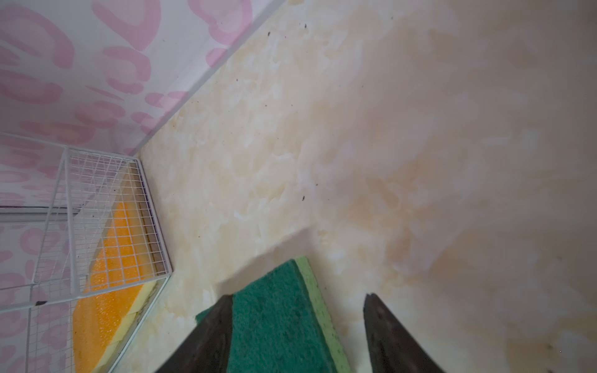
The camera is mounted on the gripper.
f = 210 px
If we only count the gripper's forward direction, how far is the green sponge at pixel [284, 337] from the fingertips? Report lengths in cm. 1.2 centimeters
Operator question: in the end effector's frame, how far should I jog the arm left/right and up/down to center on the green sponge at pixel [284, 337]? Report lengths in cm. left: 0.6 centimeters; down: 4.3 centimeters
